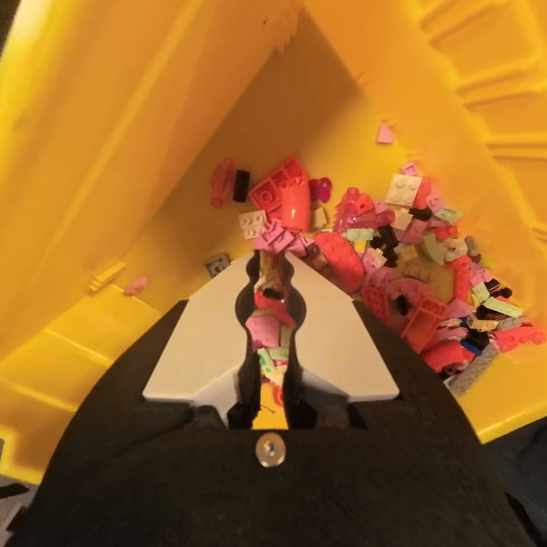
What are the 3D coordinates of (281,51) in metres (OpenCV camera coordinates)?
(0.004, -0.102, 0.117)

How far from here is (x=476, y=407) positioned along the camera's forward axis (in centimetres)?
19.2

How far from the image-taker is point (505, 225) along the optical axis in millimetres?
123

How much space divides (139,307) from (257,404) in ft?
0.379

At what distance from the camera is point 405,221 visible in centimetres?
14.9

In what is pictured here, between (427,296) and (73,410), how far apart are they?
212mm

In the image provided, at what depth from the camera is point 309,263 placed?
0.533 ft

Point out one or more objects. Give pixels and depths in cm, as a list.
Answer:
- pink brick [274,238]: 15.3 cm
- yellow bin [110,142]: 6.8 cm

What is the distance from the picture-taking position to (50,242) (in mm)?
78

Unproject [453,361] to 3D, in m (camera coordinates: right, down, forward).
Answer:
(0.138, 0.068, 0.190)

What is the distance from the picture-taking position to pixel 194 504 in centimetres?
4.2

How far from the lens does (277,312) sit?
0.179 metres

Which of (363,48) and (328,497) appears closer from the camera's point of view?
(328,497)

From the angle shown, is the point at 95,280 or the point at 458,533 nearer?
the point at 458,533

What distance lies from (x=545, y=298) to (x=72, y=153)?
225mm

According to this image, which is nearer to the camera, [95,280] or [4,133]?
[4,133]

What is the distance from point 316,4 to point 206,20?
7.1 centimetres

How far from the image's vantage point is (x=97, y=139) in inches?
2.49
